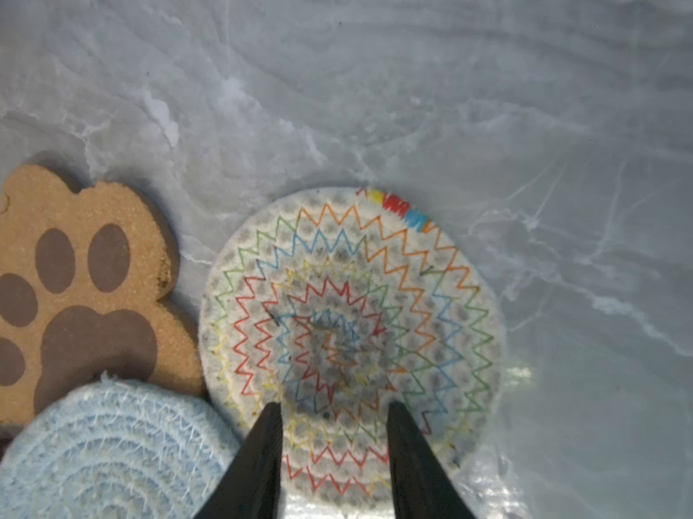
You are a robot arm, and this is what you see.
The estimated depth of the cream woven coaster at (347,292) from the camera is 10.1 cm.
Looking through the camera, pixel (23,182) is about 11.8 cm away.
From the viewpoint of this photo, pixel (304,307) is 10.3 cm away.
The segment joining pixel (588,393) and pixel (386,75) has a length of 11.8 cm.
The straight-line distance between the cream woven coaster at (347,292) and pixel (304,307) is 1.6 cm.
Pixel (386,75) lies at roughly 10.0 cm from the camera.
